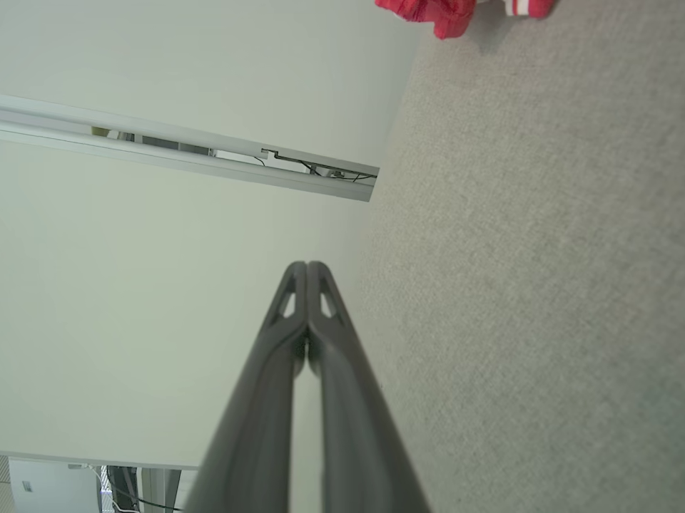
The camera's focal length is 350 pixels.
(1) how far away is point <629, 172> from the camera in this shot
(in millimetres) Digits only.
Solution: 136
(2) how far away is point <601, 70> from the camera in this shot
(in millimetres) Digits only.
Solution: 150
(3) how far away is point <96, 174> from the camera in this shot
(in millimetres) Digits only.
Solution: 656
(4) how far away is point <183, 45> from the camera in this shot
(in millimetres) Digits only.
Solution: 577
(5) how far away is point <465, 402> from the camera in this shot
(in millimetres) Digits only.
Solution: 200
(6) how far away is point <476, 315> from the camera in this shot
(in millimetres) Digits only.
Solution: 201
